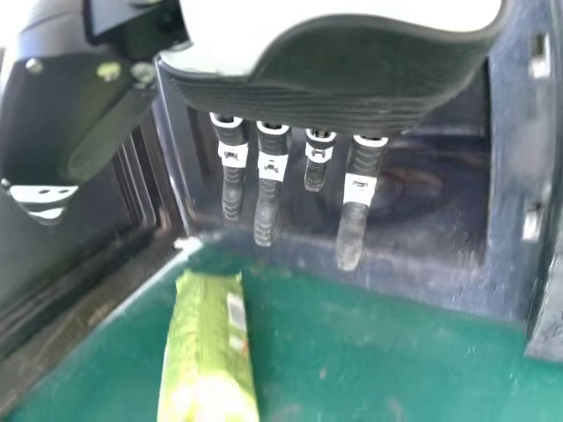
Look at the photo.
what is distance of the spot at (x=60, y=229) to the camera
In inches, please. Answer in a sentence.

The distance from the camera to the spot at (x=60, y=229) is 10.0 inches.

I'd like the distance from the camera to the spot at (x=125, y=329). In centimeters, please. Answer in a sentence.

Looking through the camera, the spot at (x=125, y=329) is about 26.2 centimeters away.

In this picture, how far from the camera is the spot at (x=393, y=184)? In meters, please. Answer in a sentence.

Seen from the camera, the spot at (x=393, y=184) lies at a depth of 0.382 meters.

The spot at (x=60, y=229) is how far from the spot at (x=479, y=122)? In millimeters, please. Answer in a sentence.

In the real scene, the spot at (x=479, y=122) and the spot at (x=60, y=229) are separated by 510 millimeters, point to point.

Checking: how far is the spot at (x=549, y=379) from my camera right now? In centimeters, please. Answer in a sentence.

The distance between the lens and the spot at (x=549, y=379) is 15.3 centimeters.

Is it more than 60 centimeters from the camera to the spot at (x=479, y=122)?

no

